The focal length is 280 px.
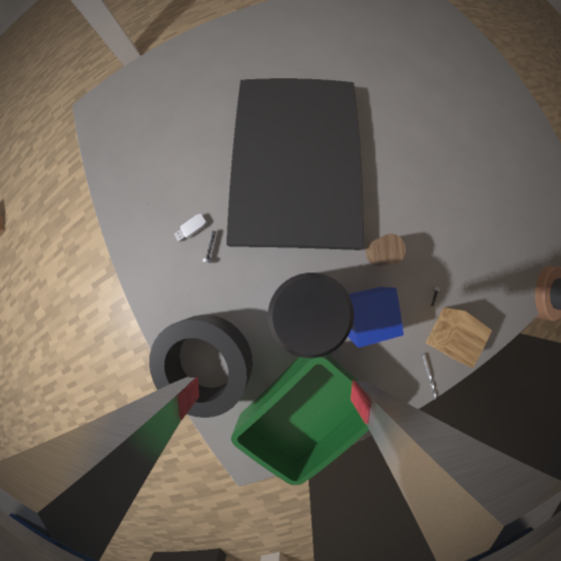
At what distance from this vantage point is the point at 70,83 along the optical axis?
1.017m

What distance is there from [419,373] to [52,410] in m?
1.681

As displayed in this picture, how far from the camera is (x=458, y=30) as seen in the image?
31.1 centimetres

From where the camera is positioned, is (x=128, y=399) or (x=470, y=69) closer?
(x=470, y=69)

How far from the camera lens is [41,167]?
101.9cm

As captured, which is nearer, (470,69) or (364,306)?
(364,306)

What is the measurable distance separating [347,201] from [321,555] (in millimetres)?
666

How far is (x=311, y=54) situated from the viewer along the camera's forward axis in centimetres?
32.3

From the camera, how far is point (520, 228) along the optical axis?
1.019 feet

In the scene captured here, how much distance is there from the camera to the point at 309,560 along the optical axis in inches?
38.01

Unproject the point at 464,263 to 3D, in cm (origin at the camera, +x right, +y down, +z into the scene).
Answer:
(24.8, -2.2, 31.6)

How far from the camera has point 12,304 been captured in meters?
1.028

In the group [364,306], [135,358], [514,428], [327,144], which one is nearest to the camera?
[364,306]

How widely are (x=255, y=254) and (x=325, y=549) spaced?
61.3 cm

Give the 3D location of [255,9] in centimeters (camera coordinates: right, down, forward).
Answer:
(-4.4, -48.8, 32.6)

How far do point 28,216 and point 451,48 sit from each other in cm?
181.7

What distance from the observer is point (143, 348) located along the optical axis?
991mm
